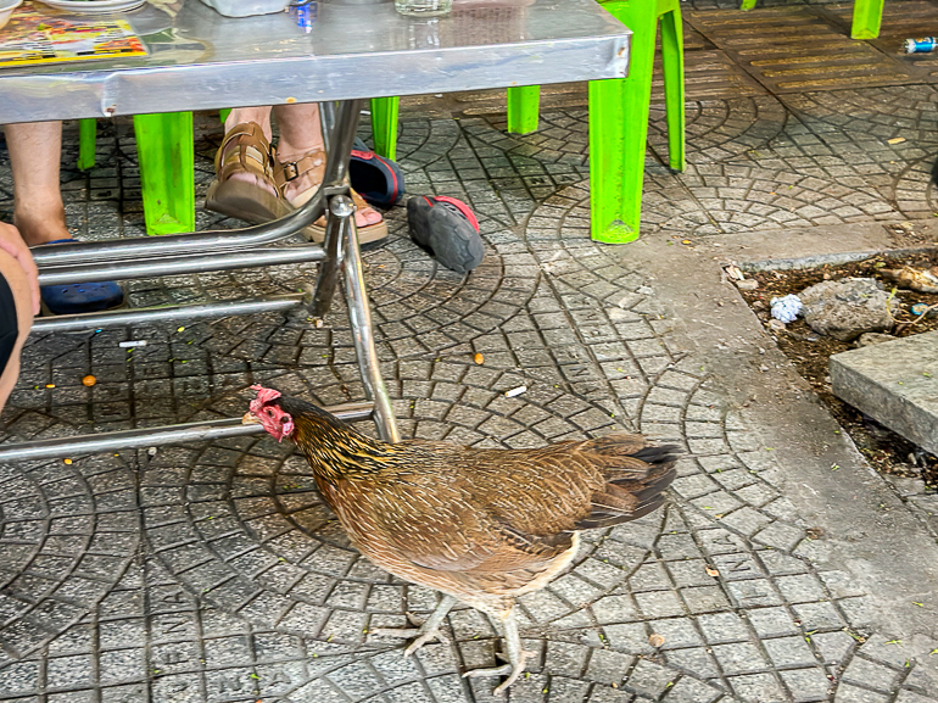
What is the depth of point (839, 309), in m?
4.14
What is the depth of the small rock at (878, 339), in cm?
398.2
